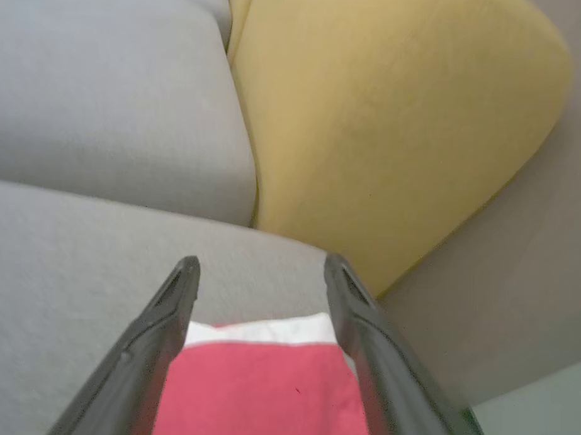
Input: Is it the case that pixel (172, 36) lies farther from the camera than pixel (133, 90)? Return JSON.
Output: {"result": true}
Input: What distance separates pixel (133, 90) from pixel (172, 36)? Give it in meters. A rough figure will do. Return JSON.
Output: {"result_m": 0.31}
Input: the depth at pixel (516, 363)? Give it in meters. A rough figure will do. Return JSON.
Output: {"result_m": 0.49}
Input: What distance separates pixel (486, 361) from the camera? Give it in meters. A rough figure will do. Return JSON.
Output: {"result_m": 0.49}
Input: How far does pixel (467, 154) lie from the point of view of this shot? Give it in meters. A rough figure will do. Return JSON.
Output: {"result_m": 0.43}
Input: Distance from camera: which is greater, pixel (561, 266) or pixel (90, 29)? Return JSON.
Output: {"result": "pixel (90, 29)"}
